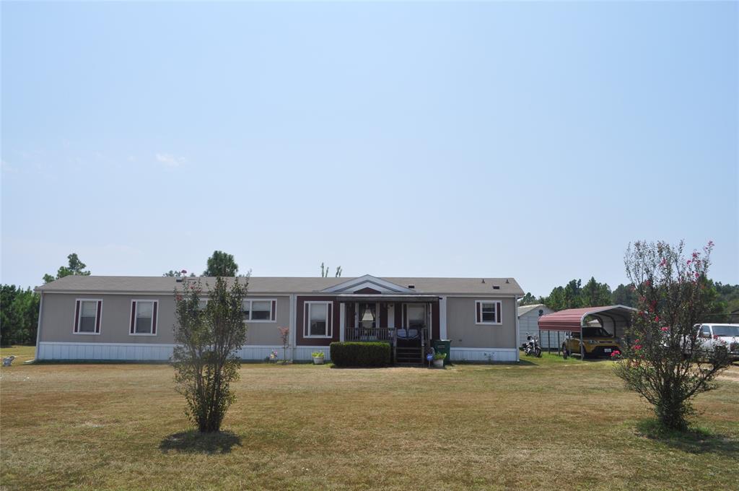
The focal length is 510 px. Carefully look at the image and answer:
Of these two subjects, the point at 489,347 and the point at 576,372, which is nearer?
the point at 576,372

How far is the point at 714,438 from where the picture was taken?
8.56 m

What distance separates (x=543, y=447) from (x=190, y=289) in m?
6.93

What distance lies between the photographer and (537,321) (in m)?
40.8

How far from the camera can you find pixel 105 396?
43.5 feet

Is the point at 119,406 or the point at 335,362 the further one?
the point at 335,362

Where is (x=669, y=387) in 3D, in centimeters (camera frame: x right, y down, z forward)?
(528, 250, 897)

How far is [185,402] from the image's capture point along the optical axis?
12.2m

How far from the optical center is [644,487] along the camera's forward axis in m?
6.40

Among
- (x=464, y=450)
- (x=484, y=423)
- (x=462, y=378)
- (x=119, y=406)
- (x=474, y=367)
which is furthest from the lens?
(x=474, y=367)

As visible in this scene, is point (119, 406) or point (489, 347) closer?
point (119, 406)

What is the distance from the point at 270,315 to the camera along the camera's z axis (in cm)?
2556

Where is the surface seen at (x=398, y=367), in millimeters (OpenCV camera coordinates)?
(1244, 5309, 22250)

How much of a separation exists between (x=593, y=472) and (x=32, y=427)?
31.8 ft

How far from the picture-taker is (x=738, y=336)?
23203 mm

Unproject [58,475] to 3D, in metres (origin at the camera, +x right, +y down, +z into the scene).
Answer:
(-4.19, 3.10, 6.88)

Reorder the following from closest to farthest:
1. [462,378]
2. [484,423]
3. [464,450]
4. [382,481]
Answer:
[382,481], [464,450], [484,423], [462,378]

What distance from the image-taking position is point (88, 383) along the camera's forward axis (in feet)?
52.3

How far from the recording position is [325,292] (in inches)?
1002

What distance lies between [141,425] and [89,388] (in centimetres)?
654

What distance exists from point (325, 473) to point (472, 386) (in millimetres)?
9535

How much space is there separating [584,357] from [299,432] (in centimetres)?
2286

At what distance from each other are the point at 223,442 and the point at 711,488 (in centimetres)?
699
